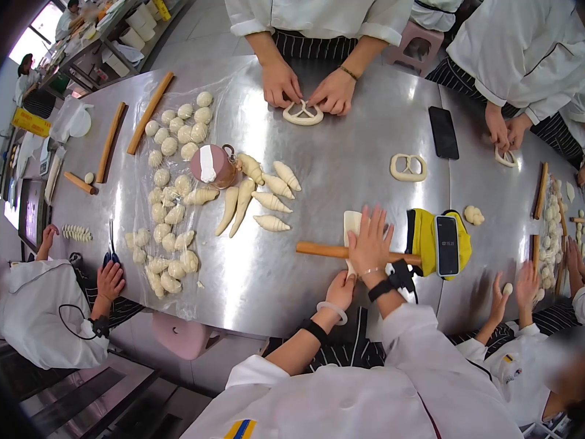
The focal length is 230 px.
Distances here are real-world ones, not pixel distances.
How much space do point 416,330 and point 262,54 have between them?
2.219 feet

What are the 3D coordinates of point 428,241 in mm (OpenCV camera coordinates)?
(335, 56, 480)

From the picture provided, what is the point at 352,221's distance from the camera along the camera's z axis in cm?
50.7

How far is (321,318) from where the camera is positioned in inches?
15.47

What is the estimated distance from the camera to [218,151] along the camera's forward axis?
16.93 inches

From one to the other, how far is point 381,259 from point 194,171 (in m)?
0.435

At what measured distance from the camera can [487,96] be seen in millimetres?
379

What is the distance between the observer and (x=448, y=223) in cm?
47.9

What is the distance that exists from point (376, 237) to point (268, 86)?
438mm

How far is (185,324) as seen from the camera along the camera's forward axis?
805 millimetres

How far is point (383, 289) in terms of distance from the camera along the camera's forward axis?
40.0 cm

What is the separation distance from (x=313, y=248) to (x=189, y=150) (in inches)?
15.40

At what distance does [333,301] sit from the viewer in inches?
16.28

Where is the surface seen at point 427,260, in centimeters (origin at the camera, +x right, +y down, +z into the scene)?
(32.6, 10.2, 46.8)

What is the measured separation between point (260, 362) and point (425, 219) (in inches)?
18.94

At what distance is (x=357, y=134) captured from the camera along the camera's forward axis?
0.515m

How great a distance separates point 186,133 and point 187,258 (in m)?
0.319

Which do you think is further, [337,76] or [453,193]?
[453,193]

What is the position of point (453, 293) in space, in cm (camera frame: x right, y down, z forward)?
(44.1, 20.9, 48.2)
